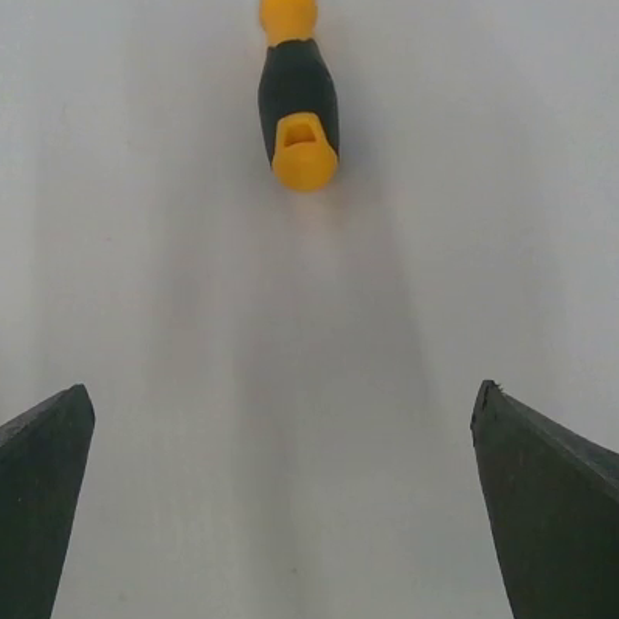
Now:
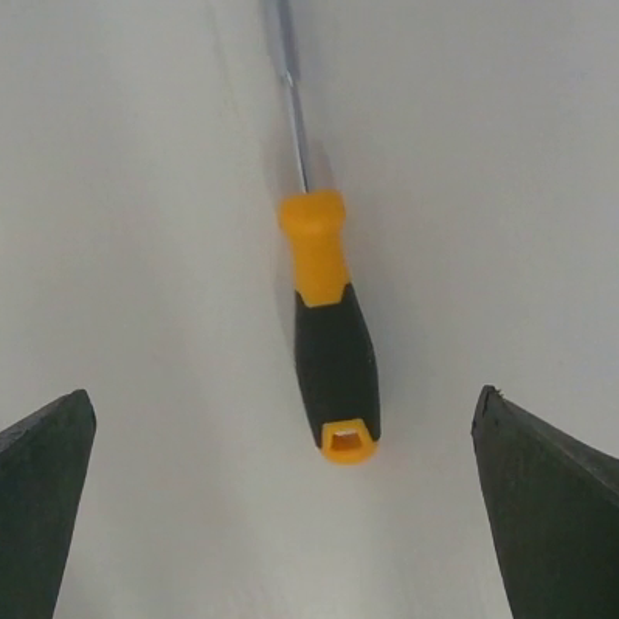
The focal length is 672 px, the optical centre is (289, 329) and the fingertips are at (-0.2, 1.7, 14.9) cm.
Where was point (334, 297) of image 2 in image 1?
[296, 37]
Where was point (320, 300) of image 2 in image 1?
[284, 38]
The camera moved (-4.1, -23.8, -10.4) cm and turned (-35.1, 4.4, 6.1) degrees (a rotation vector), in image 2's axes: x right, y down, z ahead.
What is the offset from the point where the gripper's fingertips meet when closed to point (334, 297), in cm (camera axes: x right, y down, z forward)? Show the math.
Same point in image 1: (296, 37)
Lens distortion: small
Without the rotation = (296, 37) rotated by (35.1, -4.4, -6.1) degrees = (139, -770)
Disparity in y = -770 - 297 = -1067 px
Pixels from centre = -770 - 329 = -1099 px
Depth = (focal length · move down - pixels from centre · move ahead) / disparity = (672 · (-23.8) - (-1099) · (-10.4)) / (-1067) = (-15993.6 - 11429.6) / (-1067) = -27423.2 / (-1067) = 25.7 cm
Right of the camera = (x - centre x) · depth / focal length = (334 - 289) · 25.7 / 672 = 1.7 cm
Down from the camera = (y - centre y) · depth / focal length = (297 - 329) · 25.7 / 672 = -1.2 cm
Offset = (right, down, depth) - fingertips = (1.7, -1.2, 25.7) - (-0.2, 1.7, 14.9) = (1.9, -2.9, 10.8) cm
Between the fingers? no
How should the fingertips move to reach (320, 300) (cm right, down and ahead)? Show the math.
Same point in image 1: (284, 38)
Lens distortion: small
Without the rotation = (284, 38) rotated by (35.1, -4.4, -6.1) degrees = (118, -765)
Disparity in y = -765 - 300 = -1065 px
Pixels from centre = -765 - 329 = -1094 px
Depth = (focal length · move down - pixels from centre · move ahead) / disparity = (672 · (-23.8) - (-1094) · (-10.4)) / (-1065) = (-15993.6 - 11377.6) / (-1065) = -27371.2 / (-1065) = 25.7 cm
Right of the camera = (x - centre x) · depth / focal length = (320 - 289) · 25.7 / 672 = 1.2 cm
Down from the camera = (y - centre y) · depth / focal length = (300 - 329) · 25.7 / 672 = -1.1 cm
Offset = (right, down, depth) - fingertips = (1.2, -1.1, 25.7) - (-0.2, 1.7, 14.9) = (1.4, -2.8, 10.8) cm
Between the fingers? no
